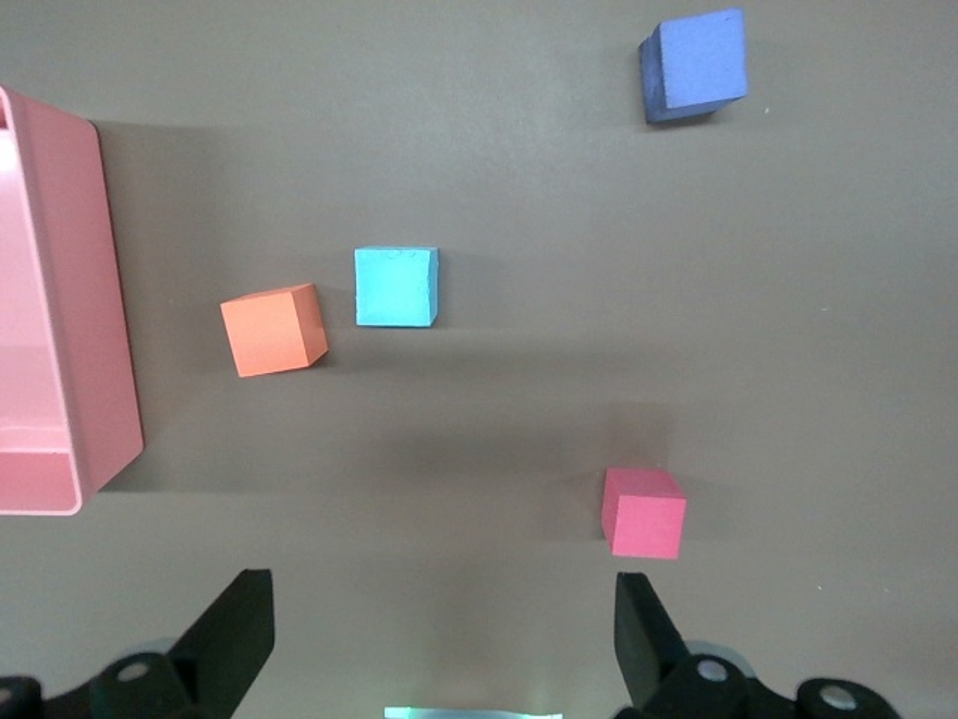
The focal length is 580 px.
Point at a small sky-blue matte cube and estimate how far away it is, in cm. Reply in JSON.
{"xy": [397, 277], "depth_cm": 45.1}
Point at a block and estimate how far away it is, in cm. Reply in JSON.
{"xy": [693, 56], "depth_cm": 41.2}
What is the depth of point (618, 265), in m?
0.508
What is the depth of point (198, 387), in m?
0.541
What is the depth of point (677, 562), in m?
0.579
